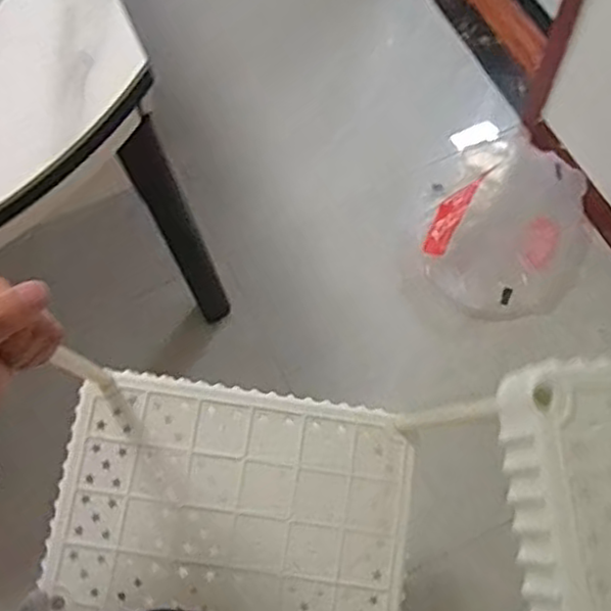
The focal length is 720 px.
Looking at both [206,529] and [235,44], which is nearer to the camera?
[206,529]

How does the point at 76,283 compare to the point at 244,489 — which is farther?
the point at 76,283

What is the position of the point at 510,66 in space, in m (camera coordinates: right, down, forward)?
(0.540, -0.629, 1.908)

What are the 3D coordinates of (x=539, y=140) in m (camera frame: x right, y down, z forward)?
(0.560, -0.394, 1.724)

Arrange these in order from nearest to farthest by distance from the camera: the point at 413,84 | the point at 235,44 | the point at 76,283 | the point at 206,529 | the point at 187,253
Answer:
the point at 206,529 < the point at 187,253 < the point at 76,283 < the point at 413,84 < the point at 235,44

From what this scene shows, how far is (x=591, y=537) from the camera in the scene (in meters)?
0.34

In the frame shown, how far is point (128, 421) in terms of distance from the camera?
584mm

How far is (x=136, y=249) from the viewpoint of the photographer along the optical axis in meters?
1.71

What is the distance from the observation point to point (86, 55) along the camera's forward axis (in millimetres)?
973

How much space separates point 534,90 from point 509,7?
44.5 centimetres

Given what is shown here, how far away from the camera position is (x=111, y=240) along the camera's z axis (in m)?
1.70

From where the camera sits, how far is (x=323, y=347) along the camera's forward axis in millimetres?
1611

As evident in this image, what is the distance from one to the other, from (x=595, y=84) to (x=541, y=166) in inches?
7.63

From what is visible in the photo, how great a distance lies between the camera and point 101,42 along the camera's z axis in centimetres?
97.9

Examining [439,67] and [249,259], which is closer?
[249,259]

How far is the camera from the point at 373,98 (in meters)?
1.92

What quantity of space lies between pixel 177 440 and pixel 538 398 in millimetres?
319

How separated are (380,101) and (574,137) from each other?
1.768 feet

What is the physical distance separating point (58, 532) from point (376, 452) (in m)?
0.26

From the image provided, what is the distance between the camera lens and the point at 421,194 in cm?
172.1

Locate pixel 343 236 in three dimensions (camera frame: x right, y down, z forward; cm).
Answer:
(9.1, -16.3, 171.4)

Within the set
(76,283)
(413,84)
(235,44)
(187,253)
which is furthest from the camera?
(235,44)

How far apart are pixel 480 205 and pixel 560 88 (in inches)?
11.81
